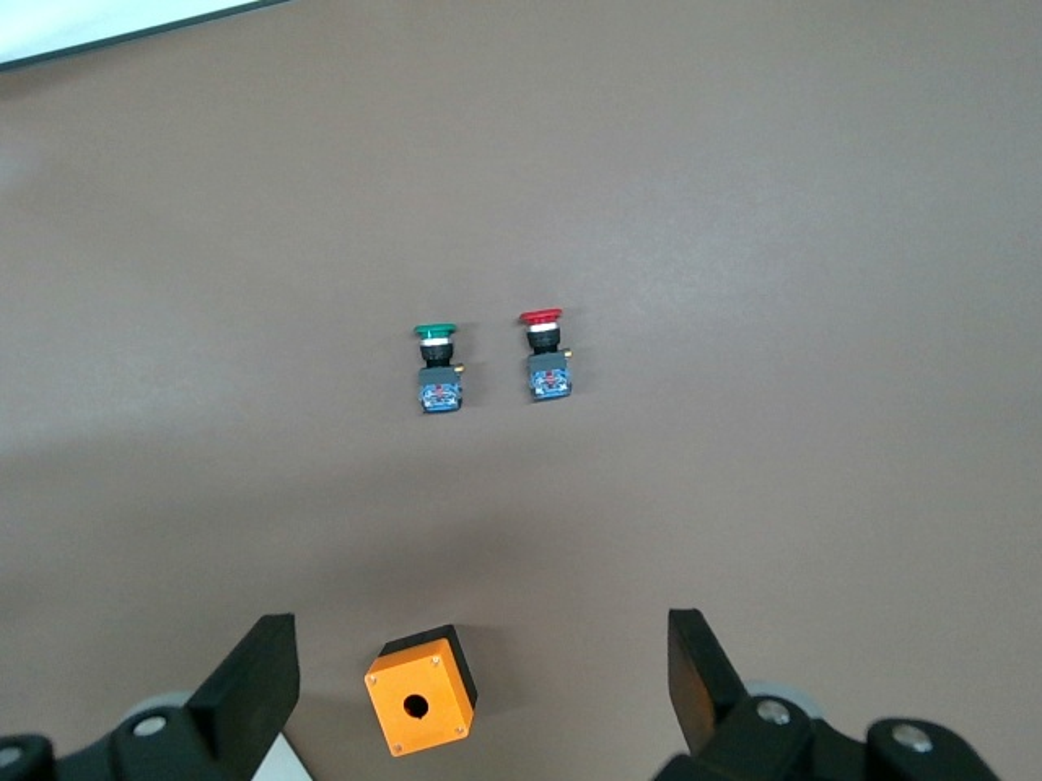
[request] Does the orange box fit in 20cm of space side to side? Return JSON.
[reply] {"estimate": true}
